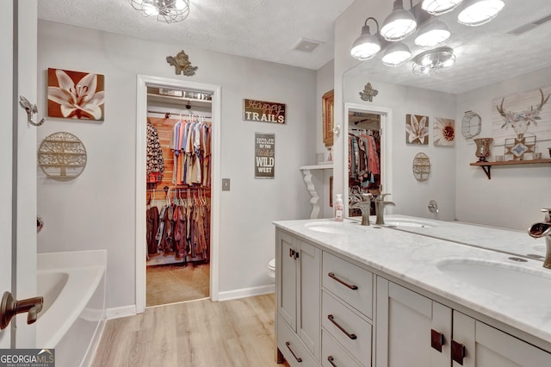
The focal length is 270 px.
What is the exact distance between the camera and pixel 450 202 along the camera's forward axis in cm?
143

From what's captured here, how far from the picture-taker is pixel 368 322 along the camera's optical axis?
3.36 ft

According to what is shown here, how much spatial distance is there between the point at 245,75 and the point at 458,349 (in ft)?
8.99

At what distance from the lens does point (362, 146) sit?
6.73 feet

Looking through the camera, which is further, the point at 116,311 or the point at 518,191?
the point at 116,311

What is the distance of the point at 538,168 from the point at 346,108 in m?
1.34

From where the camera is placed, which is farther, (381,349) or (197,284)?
(197,284)

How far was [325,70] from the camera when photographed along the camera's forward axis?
298 cm

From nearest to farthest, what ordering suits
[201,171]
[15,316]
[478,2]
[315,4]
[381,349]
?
[15,316]
[381,349]
[478,2]
[315,4]
[201,171]

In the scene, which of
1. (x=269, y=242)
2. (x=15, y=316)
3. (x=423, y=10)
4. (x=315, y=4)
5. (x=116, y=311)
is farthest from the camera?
(x=269, y=242)

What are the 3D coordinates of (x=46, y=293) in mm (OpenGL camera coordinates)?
(-1800, -861, -2121)

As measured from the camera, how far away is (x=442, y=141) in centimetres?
146

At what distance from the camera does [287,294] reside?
1726mm

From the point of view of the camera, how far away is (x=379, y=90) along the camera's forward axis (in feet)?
6.05

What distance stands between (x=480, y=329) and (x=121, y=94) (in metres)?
2.79

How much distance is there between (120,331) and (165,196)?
6.33ft

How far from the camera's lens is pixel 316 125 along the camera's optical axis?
313 centimetres

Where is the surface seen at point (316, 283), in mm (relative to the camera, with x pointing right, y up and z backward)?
(212, -521, -1403)

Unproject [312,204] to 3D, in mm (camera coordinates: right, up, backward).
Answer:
(425, -239, -3064)

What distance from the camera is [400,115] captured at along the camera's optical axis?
5.57ft

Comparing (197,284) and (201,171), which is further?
(201,171)

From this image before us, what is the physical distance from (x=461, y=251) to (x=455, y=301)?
1.73 feet

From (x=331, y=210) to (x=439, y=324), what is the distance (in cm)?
213
